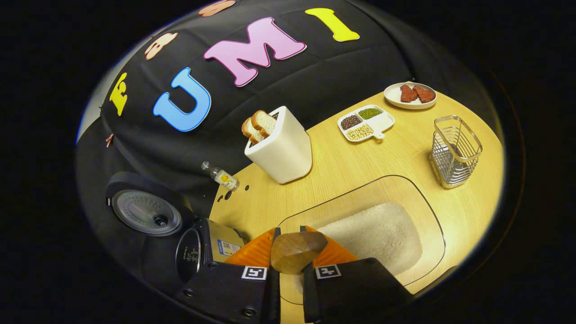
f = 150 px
Can you tell me which is farther away, the small bottle at pixel 221,176 or the spot at pixel 386,192?
The small bottle at pixel 221,176.
Could you estimate how far the spot at pixel 274,137 is from the camera? [inches]
Around 12.5 inches.
Estimate the camera's range to the spot at pixel 207,101. [inches]
Around 19.3 inches.
Estimate the camera's range to the white toaster at pixel 281,149. [inches]
Around 13.2 inches.
Does the gap between the lens and the spot at pixel 383,77 exceed 40 inches? True or false?
False.
the depth at the spot at pixel 306,111? [inches]
Around 23.3 inches.
Which is nearer in depth, the spot at pixel 299,151 or the spot at pixel 268,202?
The spot at pixel 299,151.
